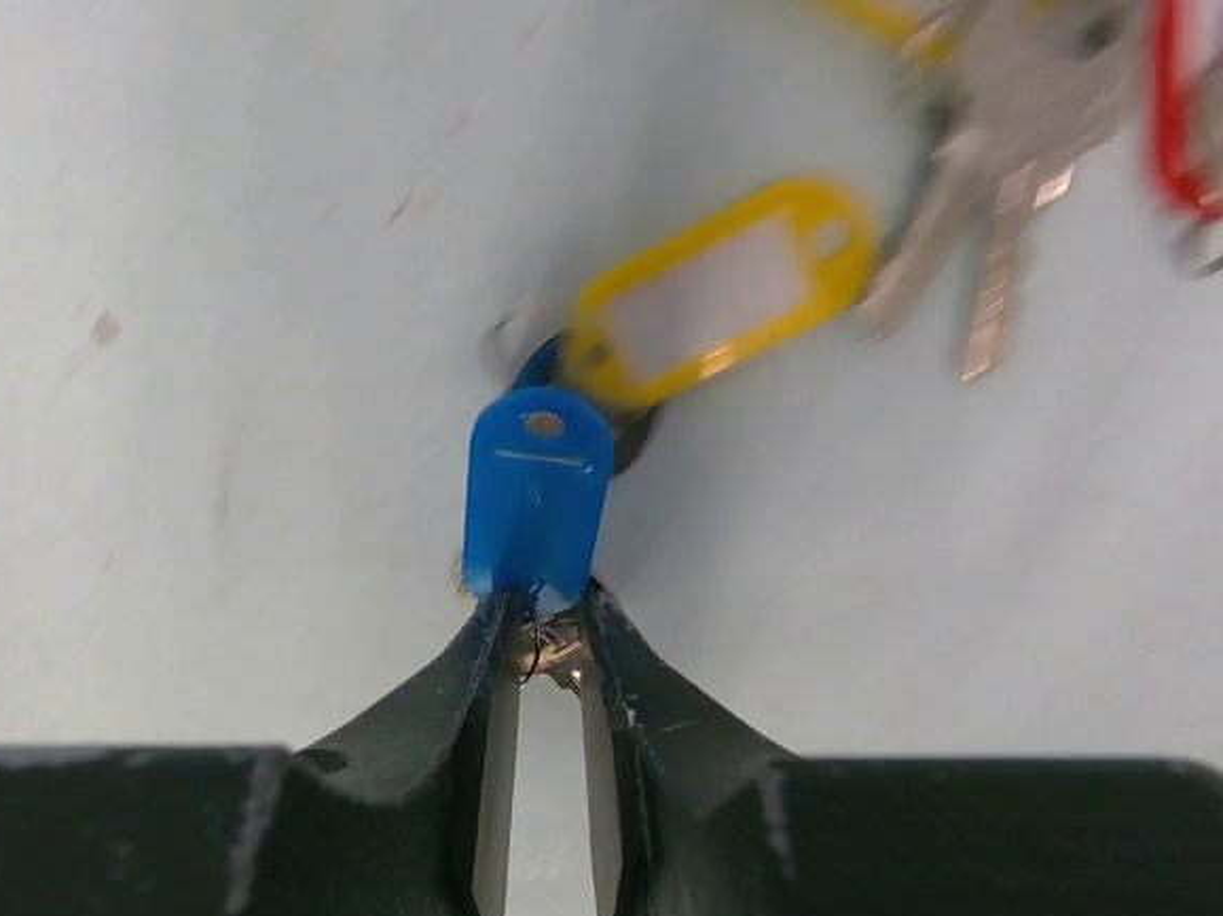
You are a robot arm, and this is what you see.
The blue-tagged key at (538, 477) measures 2 centimeters across.
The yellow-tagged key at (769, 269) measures 2 centimeters across.
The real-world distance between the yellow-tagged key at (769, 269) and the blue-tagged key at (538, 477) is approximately 5 centimeters.
